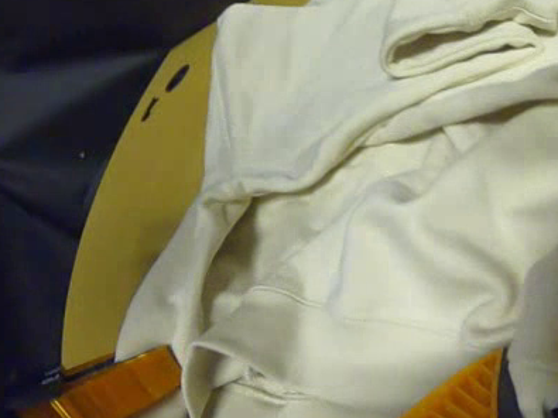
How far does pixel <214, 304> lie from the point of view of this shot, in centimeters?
29.7 centimeters

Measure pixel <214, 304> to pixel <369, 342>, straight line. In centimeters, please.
13.3 centimeters

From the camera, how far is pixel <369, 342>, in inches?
7.6 inches

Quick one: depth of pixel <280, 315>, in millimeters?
234 millimeters

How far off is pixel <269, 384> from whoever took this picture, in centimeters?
22.2 centimeters

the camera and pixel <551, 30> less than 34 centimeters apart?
yes

